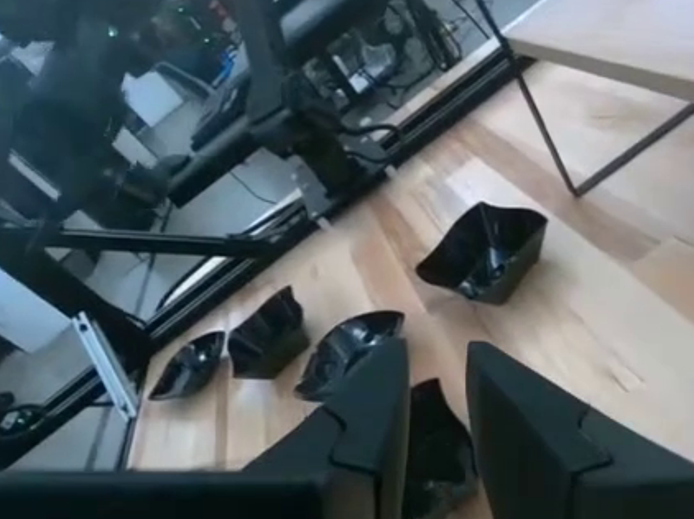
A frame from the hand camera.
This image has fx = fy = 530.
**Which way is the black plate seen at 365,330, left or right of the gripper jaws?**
Left

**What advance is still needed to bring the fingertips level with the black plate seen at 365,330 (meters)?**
0.30 m

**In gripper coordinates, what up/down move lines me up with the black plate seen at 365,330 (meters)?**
0.15 m down

